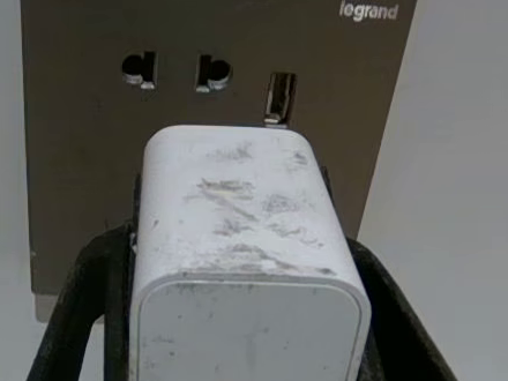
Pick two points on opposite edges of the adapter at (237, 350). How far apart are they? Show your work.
Physical size ~ 3.1 cm
Endpoints: (129, 349), (362, 352)
Size in the image = sqrt((362 - 129)**2 + (352 - 349)**2) = 233 px
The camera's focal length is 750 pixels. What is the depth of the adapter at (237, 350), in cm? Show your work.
Depth = focal length * physical size / size in the image = 750 * 3.1 / 233 = 10.0 cm
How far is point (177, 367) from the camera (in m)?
0.10
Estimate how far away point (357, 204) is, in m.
0.19
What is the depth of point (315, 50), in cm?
17.0
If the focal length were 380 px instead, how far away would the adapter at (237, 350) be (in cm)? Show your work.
Depth = focal length * physical size / size in the image = 380 * 3.1 / 233 = 5.1 cm
